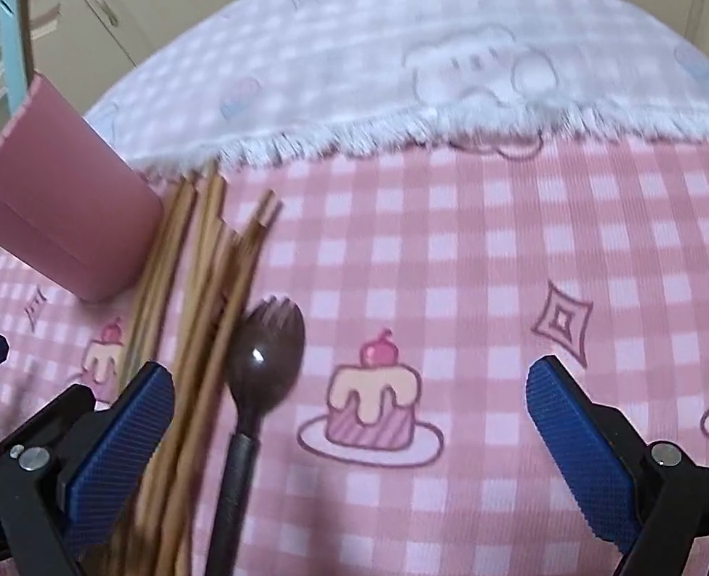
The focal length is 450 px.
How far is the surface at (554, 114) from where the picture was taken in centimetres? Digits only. 18.2
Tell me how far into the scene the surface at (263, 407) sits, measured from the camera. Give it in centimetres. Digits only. 17.3
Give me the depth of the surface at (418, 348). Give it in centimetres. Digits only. 16.8
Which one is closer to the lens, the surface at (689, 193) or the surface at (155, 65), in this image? surface at (689, 193)
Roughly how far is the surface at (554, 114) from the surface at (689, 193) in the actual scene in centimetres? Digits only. 7.4
